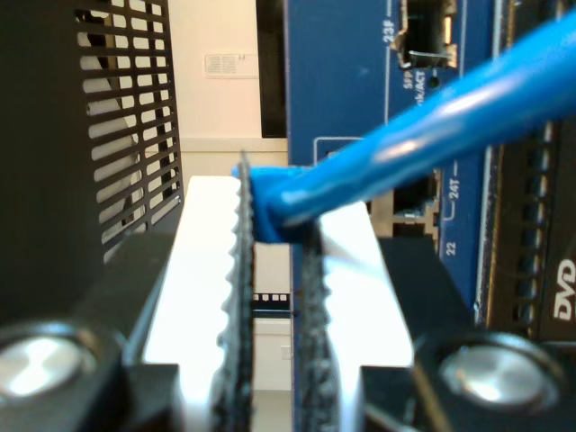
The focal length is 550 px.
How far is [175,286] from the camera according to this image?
8.1 cm

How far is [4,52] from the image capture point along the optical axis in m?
0.271

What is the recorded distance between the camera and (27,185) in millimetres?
293

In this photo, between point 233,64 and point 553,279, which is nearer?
point 553,279

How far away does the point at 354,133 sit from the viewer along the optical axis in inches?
4.95

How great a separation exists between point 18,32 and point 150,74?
19.2cm

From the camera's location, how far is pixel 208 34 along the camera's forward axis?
97.09 inches

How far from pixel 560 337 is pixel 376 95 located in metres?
0.068

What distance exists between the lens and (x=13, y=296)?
28.5 centimetres

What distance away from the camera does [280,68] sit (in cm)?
251.7

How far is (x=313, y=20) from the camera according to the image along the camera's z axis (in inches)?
4.72

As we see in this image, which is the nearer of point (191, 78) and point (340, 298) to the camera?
point (340, 298)

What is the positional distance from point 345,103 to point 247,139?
2.567 meters

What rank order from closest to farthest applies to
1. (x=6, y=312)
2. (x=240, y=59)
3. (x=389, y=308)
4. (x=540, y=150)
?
1. (x=389, y=308)
2. (x=540, y=150)
3. (x=6, y=312)
4. (x=240, y=59)

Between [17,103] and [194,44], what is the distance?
92.09 inches

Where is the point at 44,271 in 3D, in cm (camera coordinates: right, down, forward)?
(-14.1, 3.2, 31.1)

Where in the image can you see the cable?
[432, 135]

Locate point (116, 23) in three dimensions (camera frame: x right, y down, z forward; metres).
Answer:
(-0.127, -0.136, 0.396)
